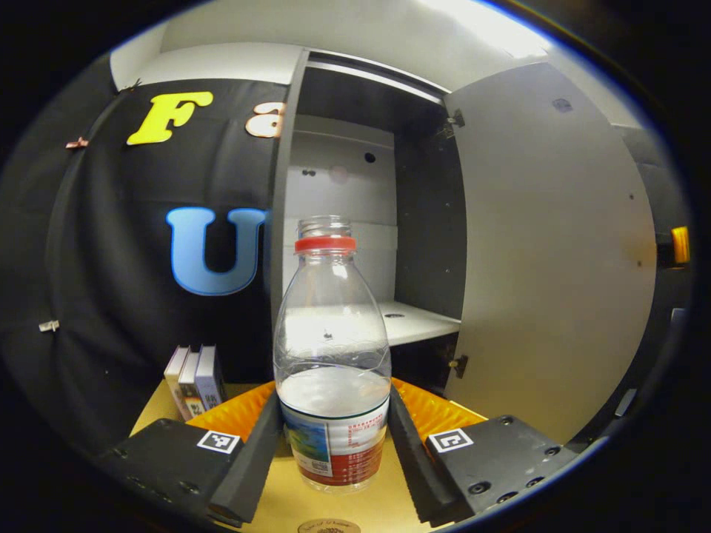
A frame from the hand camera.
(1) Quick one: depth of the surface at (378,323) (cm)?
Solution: 11.1 centimetres
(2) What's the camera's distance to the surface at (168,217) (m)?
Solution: 0.538 metres
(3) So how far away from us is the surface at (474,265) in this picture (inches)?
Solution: 16.7 inches
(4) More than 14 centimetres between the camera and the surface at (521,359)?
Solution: yes
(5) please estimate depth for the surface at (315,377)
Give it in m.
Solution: 0.095 metres
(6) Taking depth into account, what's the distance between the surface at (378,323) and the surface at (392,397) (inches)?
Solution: 2.1 inches
